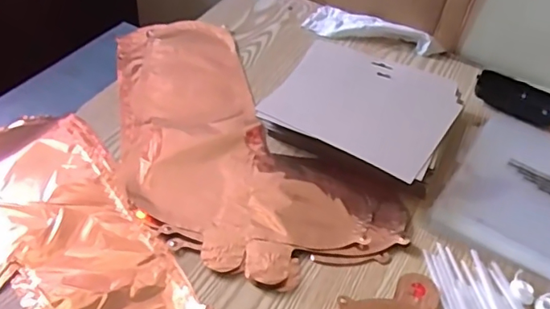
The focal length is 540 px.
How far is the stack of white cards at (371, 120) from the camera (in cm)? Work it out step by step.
Edge pixels: (293, 70), (443, 137)
Physical size ≈ 19.6 cm
Size in pixels = √((443 − 293)² + (137 − 70)²) = 164 px
Depth = focal length × physical size / size in pixels = 540 × 19.6 / 164 = 64.5 cm
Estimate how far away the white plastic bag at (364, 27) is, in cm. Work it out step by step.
Edge pixels: (307, 17), (445, 50)
Physical size ≈ 20.9 cm
Size in pixels = √((445 − 307)² + (50 − 17)²) = 142 px
Depth = focal length × physical size / size in pixels = 540 × 20.9 / 142 = 79.5 cm
